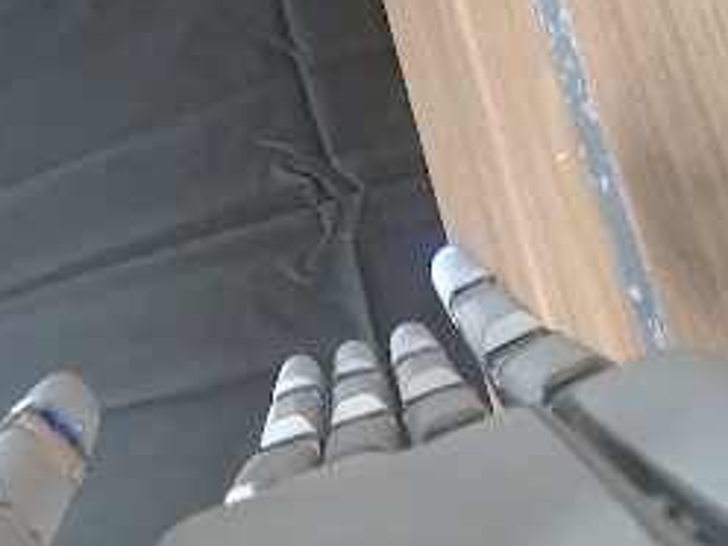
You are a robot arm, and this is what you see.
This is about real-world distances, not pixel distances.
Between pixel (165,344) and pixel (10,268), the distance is 146 millimetres.
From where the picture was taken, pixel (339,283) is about 494 millimetres away.
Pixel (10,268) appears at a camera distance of 491 millimetres.
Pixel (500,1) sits 307 millimetres from the camera.
